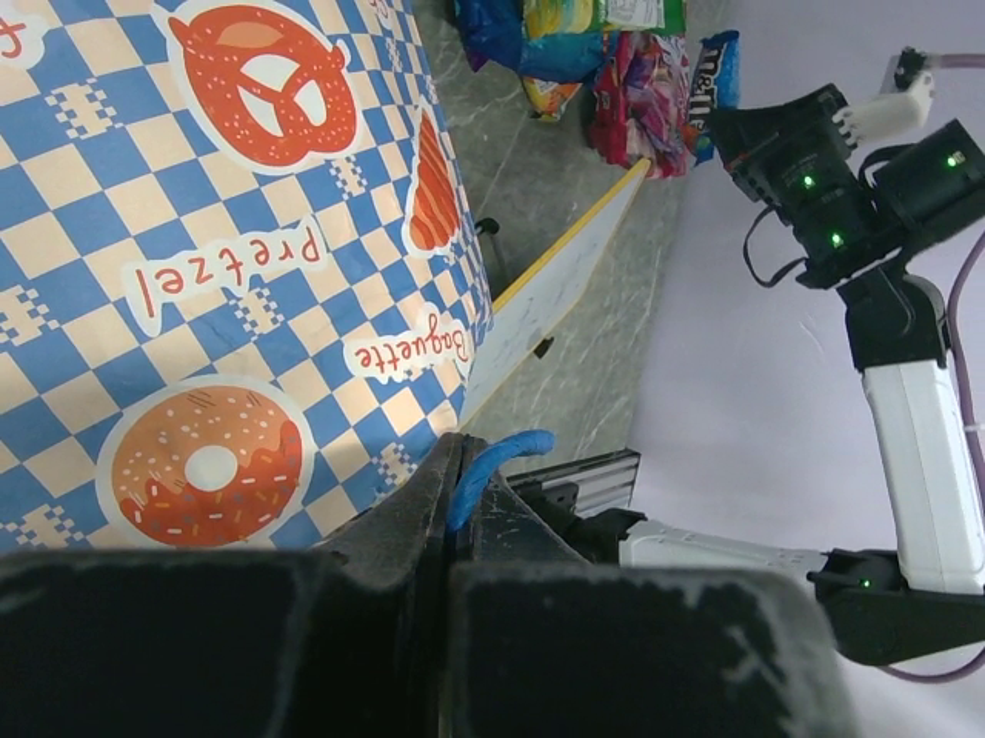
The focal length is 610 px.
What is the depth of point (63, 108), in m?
0.165
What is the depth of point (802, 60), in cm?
81.7
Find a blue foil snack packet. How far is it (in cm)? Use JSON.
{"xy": [716, 69], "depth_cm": 56.2}
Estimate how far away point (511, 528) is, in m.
0.089
